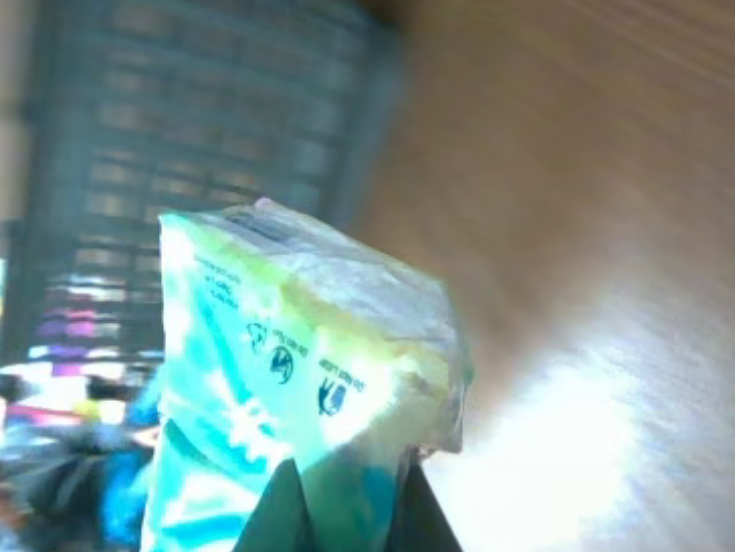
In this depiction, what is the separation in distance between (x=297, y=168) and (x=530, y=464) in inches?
12.62

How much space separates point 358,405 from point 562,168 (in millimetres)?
271

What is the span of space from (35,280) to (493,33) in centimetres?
39.7

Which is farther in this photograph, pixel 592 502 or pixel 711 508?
pixel 592 502

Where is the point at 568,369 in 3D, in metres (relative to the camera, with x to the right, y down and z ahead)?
(0.092, 0.042, 0.304)

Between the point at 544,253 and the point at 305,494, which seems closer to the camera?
the point at 305,494

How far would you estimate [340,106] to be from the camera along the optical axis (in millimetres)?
533

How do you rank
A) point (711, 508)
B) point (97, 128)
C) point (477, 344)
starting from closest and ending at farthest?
point (711, 508) → point (477, 344) → point (97, 128)

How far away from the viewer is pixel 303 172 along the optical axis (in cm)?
55.1

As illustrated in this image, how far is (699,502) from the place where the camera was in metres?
0.233

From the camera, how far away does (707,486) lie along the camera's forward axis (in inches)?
9.12

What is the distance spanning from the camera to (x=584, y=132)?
320mm

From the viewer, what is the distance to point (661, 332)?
260 millimetres

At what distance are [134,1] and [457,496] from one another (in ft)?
1.252

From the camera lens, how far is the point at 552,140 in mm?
342

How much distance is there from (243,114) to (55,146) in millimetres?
140

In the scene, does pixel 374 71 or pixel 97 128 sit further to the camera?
pixel 374 71

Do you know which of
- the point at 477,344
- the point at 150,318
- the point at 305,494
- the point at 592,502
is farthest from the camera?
the point at 150,318

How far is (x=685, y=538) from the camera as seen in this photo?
0.774 ft

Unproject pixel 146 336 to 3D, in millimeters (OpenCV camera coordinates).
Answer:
(-197, 54, 579)

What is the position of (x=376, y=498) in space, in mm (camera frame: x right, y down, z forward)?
(1, 29, 87)

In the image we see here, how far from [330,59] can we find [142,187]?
0.587ft

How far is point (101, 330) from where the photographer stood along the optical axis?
0.562 meters
